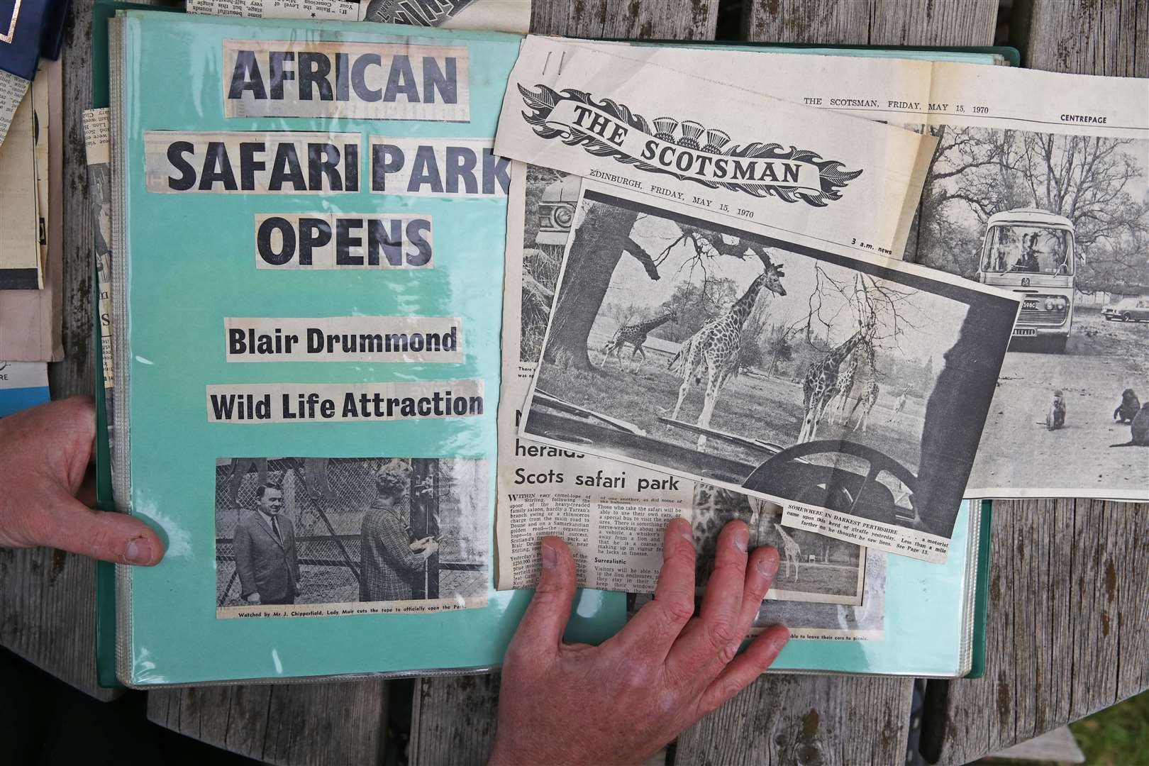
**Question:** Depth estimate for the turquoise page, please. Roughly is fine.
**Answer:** 33 centimeters

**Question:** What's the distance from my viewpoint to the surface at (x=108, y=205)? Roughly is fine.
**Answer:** 32 centimeters

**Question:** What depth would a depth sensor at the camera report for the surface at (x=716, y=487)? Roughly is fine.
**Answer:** 34 centimeters

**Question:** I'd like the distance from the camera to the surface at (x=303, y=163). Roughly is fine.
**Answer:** 32 centimeters

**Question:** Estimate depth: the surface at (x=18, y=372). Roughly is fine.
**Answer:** 35 centimeters

